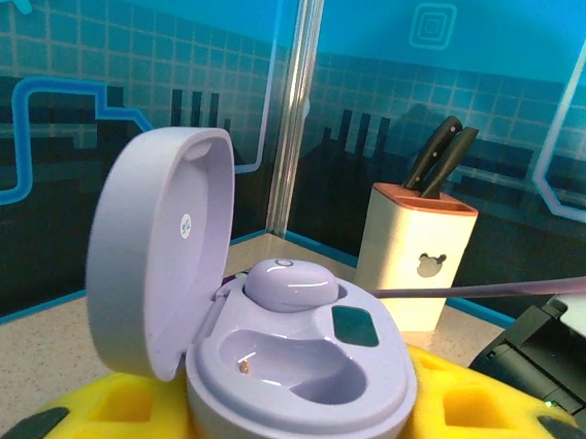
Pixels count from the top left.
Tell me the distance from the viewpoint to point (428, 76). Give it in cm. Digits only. 74.7
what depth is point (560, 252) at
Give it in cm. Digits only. 67.8
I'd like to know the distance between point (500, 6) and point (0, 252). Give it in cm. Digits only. 83.4
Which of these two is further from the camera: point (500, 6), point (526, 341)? point (500, 6)
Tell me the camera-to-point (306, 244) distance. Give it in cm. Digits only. 95.1
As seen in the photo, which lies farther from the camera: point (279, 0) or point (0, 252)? point (279, 0)
